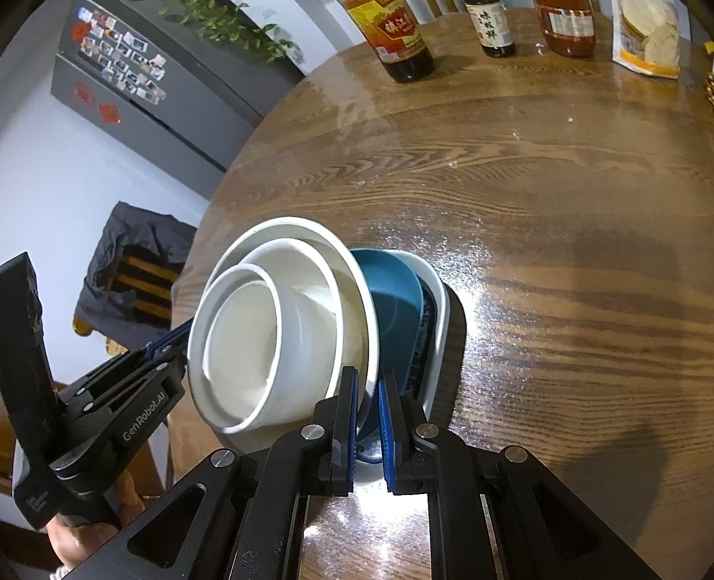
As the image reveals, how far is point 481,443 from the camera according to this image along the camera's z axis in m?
0.138

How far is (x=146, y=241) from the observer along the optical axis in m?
0.761

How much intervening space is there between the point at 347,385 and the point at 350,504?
0.123 meters

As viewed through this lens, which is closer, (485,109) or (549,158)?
(549,158)

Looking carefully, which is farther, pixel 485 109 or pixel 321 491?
pixel 485 109

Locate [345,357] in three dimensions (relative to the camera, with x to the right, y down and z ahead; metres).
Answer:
(-0.005, 0.028, 0.118)

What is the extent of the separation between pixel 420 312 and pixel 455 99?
245 mm

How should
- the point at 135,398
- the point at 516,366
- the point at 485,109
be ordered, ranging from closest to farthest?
the point at 135,398
the point at 516,366
the point at 485,109

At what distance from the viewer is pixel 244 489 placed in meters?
0.060

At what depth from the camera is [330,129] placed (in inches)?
13.26

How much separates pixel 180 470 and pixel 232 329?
266 millimetres

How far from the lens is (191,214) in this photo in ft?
5.439

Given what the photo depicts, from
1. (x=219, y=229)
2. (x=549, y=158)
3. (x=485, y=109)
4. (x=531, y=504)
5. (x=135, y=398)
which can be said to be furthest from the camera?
(x=219, y=229)

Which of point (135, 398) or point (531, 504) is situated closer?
point (531, 504)

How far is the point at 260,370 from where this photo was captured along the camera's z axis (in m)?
0.164

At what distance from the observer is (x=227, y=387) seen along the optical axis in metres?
0.154

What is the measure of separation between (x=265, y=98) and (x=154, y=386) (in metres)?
1.330

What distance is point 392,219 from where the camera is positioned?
229 millimetres

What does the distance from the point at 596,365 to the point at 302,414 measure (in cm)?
16.0

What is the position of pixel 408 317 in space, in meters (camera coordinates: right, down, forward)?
(0.029, 0.016, 0.160)

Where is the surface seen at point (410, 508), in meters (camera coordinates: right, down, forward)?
(0.033, 0.135, 0.140)

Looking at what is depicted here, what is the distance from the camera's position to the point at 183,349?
0.152m

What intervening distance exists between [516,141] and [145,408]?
301 mm
